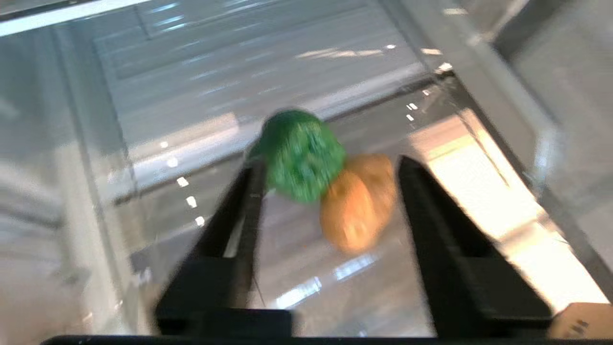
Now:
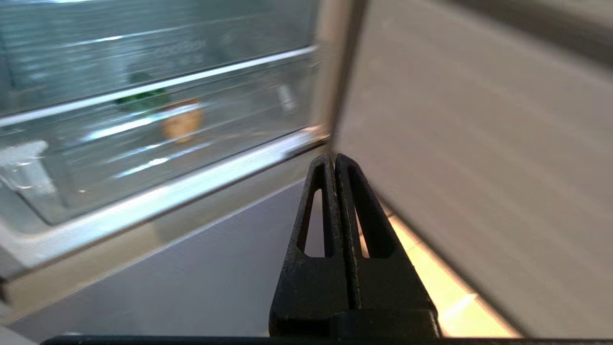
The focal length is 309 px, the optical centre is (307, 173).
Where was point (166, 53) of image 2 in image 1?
out of view
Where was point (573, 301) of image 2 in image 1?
out of view
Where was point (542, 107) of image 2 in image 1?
out of view
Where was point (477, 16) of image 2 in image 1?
out of view
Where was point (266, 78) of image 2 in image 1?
out of view
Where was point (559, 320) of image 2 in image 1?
out of view
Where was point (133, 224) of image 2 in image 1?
[197, 172]
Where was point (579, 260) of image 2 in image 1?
out of view
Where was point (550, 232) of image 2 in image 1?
out of view
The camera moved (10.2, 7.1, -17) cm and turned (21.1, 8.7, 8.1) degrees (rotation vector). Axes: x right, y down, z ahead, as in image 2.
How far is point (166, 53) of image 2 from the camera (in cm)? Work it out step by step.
Match in image 1: out of view, so can't triangulate
Estimated depth ≈ 39.6 cm
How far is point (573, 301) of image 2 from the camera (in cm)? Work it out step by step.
Match in image 1: out of view, so can't triangulate
Estimated depth ≈ 32.2 cm
